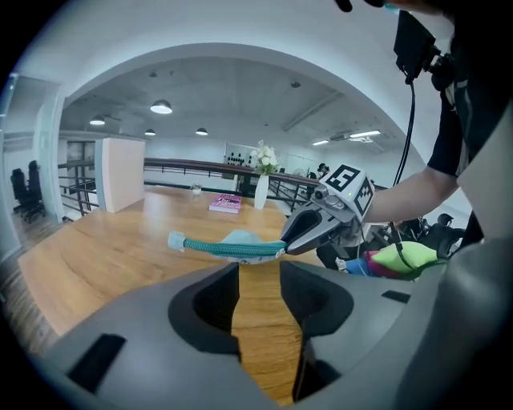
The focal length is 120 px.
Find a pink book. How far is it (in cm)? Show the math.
Location: (225, 202)
Endpoints: (213, 201), (241, 205)
Span in the image = √((241 - 213)² + (205 - 201)²) = 28 px
True span ≈ 15.6 cm
Distance from the camera = focal length × true span / span in the image = 120 × 15.6 / 28 = 66.9 cm
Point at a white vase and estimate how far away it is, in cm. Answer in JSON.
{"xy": [262, 186], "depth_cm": 71.1}
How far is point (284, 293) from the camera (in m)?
0.085
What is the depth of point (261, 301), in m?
0.217
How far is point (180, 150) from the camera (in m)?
4.959
